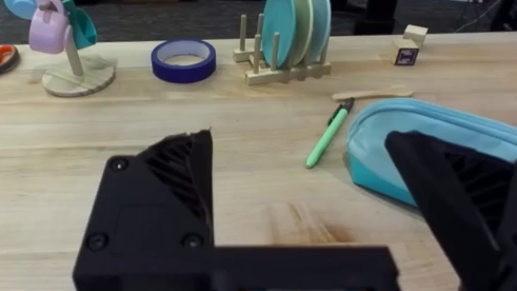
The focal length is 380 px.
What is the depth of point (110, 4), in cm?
315.6
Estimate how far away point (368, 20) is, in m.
1.496
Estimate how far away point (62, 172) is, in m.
0.411
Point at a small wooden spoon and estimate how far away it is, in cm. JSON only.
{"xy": [396, 90], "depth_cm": 51.8}
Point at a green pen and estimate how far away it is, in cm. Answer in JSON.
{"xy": [344, 108], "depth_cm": 48.0}
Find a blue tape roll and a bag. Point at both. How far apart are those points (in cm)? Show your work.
Blue tape roll: pixel (173, 74), depth ≈ 54.2 cm
Bag: pixel (398, 114), depth ≈ 33.9 cm
Offset across the image ≈ 22.8 cm
Depth offset = 54.2 − 33.9 = 20.3 cm
Distance = √(offset across the image² + depth offset²) = √(22.8² + 20.3²) = 30.5 cm
